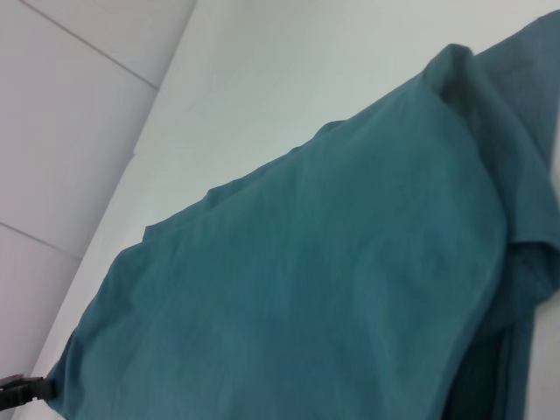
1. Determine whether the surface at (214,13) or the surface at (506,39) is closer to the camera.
the surface at (506,39)
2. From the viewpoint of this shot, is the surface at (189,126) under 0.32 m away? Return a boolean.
false
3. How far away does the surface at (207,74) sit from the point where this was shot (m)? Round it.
around 0.85 m
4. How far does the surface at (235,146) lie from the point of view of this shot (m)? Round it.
around 0.59 m
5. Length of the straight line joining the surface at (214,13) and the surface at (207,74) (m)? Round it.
around 0.25 m
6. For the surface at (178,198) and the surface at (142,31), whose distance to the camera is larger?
the surface at (142,31)
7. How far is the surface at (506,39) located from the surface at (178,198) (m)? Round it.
around 0.46 m
